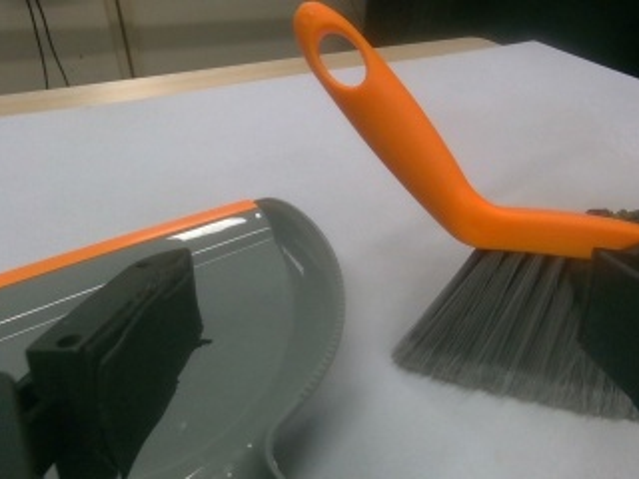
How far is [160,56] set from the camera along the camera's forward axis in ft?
4.55

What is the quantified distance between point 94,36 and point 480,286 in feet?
4.61

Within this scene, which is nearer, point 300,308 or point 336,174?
point 300,308

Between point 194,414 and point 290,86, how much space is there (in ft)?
1.07

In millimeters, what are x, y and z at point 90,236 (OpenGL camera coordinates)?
(-120, 2, -234)

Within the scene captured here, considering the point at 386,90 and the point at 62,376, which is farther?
the point at 386,90

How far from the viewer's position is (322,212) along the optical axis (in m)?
0.26

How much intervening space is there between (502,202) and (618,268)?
0.23 m

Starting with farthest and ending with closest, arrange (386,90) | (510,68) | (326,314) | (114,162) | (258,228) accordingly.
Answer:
1. (510,68)
2. (114,162)
3. (258,228)
4. (326,314)
5. (386,90)

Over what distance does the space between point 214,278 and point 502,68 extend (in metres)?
0.46

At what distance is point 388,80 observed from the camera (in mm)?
150

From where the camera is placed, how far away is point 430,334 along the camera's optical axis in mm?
188

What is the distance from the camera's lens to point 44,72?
3.941ft

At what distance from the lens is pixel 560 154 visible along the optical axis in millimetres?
346

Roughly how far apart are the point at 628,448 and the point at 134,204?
0.877 ft

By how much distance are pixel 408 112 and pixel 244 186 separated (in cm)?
14.8

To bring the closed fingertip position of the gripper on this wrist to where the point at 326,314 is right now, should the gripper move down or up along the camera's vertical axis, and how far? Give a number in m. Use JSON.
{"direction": "down", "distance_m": 0.023}

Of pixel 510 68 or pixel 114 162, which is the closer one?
pixel 114 162

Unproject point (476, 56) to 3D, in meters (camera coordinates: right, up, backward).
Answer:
(0.199, 0.232, -0.536)

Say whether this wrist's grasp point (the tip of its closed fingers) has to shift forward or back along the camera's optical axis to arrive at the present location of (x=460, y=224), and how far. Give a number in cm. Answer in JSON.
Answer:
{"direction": "forward", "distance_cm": 5.3}

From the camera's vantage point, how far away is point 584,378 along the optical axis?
0.17m

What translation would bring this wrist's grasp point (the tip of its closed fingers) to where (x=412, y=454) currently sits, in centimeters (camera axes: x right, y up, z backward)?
(1.7, -7.2, -4.4)

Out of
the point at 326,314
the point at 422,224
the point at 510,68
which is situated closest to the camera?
the point at 326,314

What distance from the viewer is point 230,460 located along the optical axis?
144mm

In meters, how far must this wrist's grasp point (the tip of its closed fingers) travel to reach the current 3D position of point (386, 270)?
0.12

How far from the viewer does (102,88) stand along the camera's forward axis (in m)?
0.43

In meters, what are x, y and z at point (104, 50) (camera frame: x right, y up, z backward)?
(-0.622, 0.550, -1.281)
